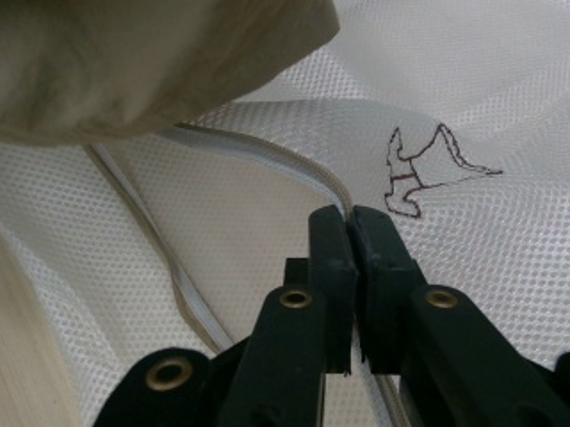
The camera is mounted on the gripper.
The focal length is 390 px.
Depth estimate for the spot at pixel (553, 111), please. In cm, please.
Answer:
23.9
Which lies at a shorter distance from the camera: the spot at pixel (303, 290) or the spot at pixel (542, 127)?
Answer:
spot at pixel (303, 290)
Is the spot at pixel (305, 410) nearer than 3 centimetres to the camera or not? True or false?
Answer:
false
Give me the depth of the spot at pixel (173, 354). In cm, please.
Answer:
6.3
